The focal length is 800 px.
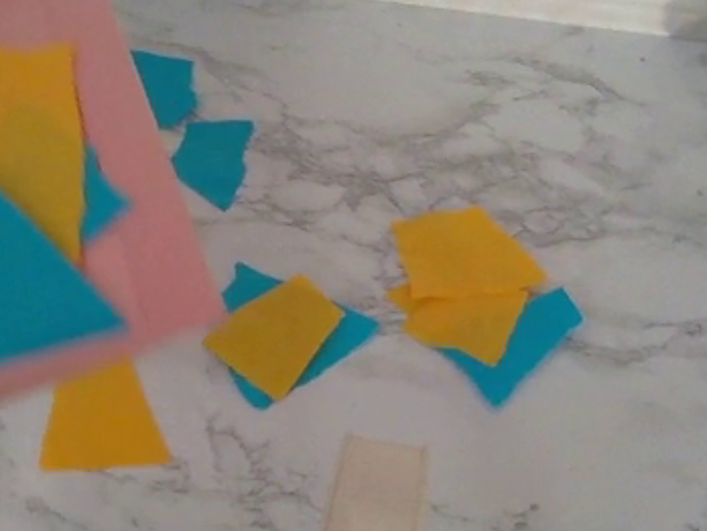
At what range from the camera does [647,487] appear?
349mm

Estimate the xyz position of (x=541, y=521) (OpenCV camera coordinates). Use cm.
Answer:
(7.9, 10.8, 33.6)

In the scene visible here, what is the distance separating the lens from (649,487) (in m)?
0.349

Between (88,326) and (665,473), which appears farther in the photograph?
(665,473)

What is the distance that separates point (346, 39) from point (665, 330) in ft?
0.891

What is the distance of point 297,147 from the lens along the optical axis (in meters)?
0.467

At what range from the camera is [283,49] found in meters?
0.521

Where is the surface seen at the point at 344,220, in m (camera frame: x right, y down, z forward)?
(-0.005, -0.024, 0.434)

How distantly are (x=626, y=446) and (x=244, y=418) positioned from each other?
0.563 feet

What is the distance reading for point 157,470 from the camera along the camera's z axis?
0.340 m

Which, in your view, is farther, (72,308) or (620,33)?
(620,33)

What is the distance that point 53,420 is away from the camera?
0.352 meters

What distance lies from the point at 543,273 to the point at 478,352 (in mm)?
61

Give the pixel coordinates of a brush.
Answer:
[368,515]

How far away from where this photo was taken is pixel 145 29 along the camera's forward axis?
52.7cm

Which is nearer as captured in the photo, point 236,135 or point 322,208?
point 322,208

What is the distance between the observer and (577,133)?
485 millimetres

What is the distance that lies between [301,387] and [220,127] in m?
0.181
